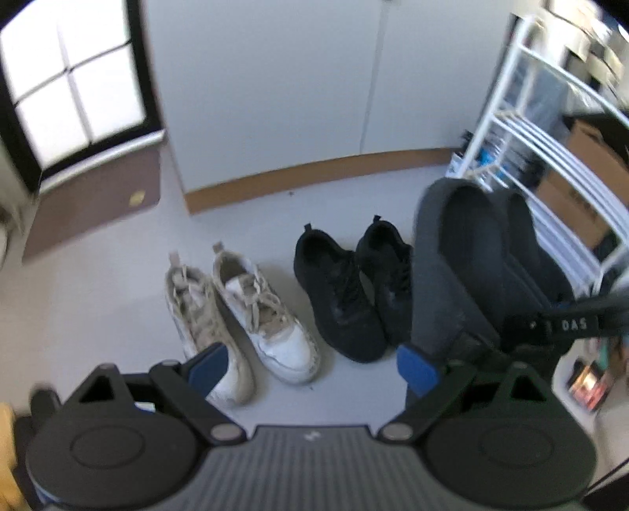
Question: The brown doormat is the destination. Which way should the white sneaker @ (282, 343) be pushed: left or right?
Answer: left

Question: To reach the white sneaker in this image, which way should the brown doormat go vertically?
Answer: down

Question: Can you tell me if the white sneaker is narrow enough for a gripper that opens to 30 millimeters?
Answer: no

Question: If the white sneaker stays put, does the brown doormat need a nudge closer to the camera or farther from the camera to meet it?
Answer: closer

